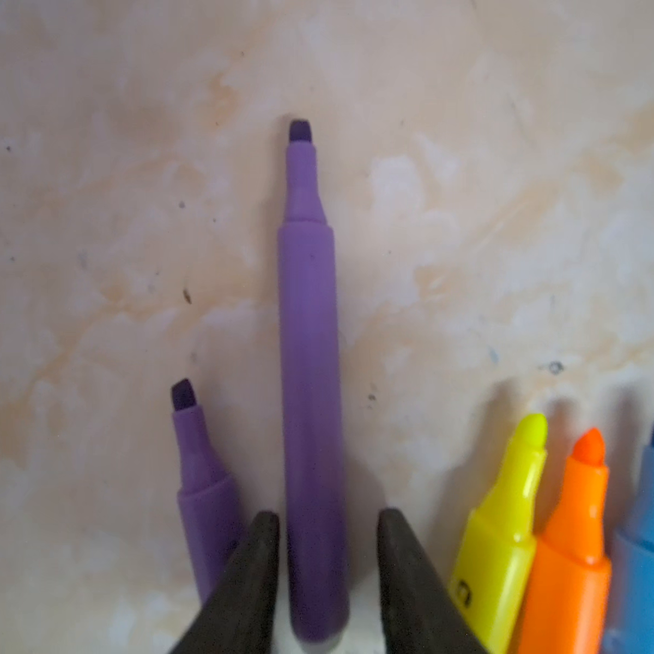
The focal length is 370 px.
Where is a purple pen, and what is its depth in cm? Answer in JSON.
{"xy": [314, 466], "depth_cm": 9.0}
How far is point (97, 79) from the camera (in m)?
0.110
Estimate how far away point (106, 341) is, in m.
0.110
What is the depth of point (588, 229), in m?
0.090
